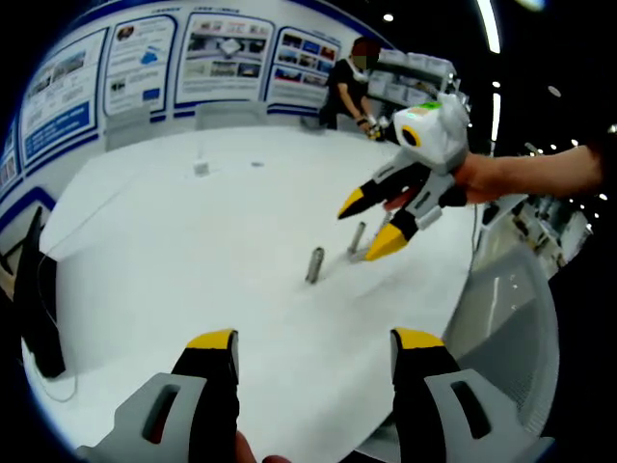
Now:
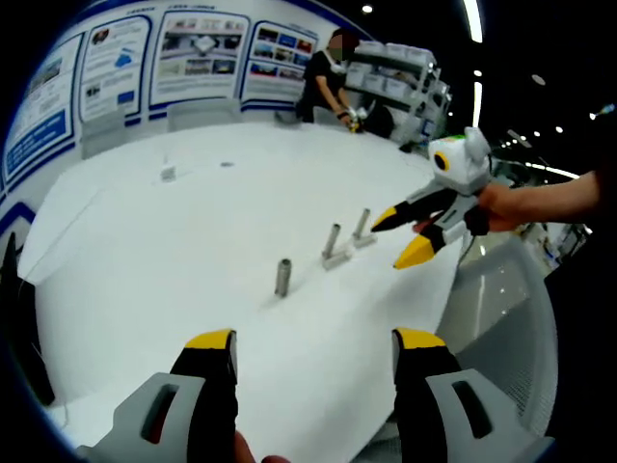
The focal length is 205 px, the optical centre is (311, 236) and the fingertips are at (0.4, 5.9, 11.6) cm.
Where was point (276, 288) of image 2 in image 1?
[307, 275]
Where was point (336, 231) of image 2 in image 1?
[362, 228]
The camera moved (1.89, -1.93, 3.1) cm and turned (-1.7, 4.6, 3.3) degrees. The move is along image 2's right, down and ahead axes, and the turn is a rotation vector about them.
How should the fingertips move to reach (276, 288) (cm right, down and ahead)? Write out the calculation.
Match in image 1: (307, 275)
Lens distortion: too large to triangulate
Depth ≈ 24.3 cm
Right of the camera ≈ -4.3 cm
Down from the camera ≈ 6.5 cm
Offset = (right, down, depth) - fingertips = (-4.3, 6.5, 24.3) - (0.4, 5.9, 11.6) = (-4.7, 0.6, 12.7) cm
Between the fingers? no
